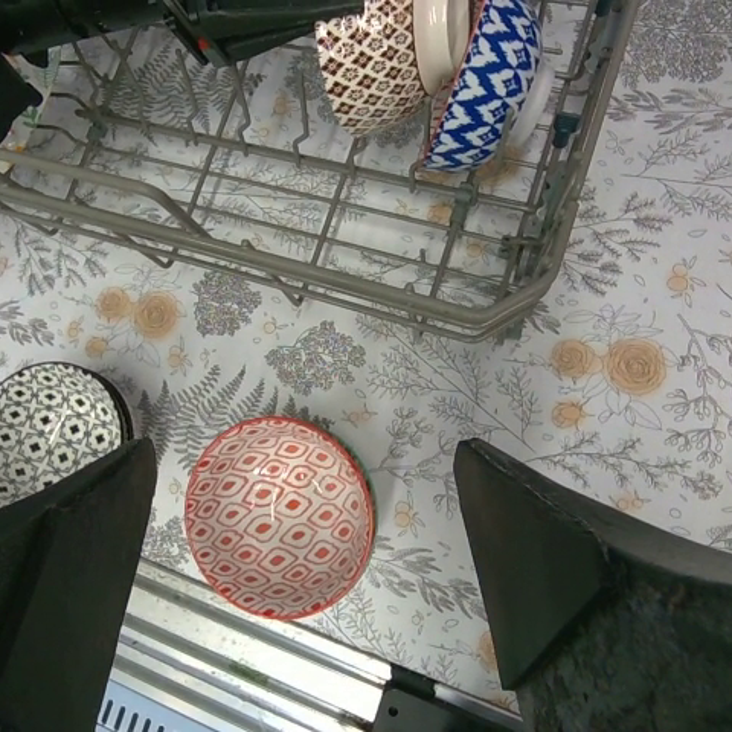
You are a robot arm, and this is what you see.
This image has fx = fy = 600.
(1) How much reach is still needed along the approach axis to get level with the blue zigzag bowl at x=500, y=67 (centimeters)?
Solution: 25.0 centimeters
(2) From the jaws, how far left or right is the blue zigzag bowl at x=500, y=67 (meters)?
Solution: Right: 0.104 meters
